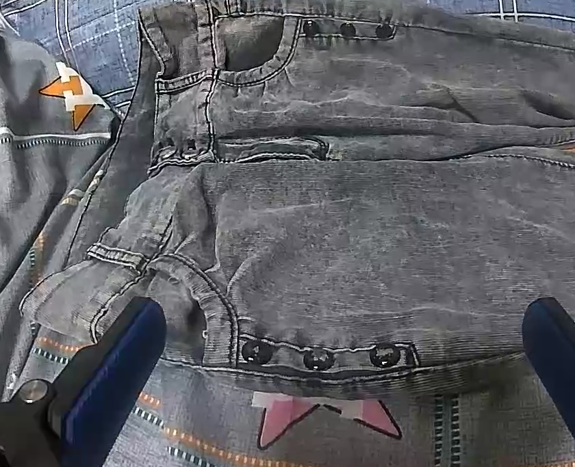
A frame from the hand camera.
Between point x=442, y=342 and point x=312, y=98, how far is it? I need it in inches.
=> Roughly 9.9 inches.
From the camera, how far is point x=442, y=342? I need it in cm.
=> Roughly 19.0 centimetres.
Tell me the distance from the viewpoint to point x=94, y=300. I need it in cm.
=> Roughly 23.8 centimetres.
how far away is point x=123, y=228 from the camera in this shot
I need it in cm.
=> Roughly 29.7 centimetres.
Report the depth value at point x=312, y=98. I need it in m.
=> Roughly 0.361 metres.
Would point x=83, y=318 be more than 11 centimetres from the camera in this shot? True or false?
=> True.
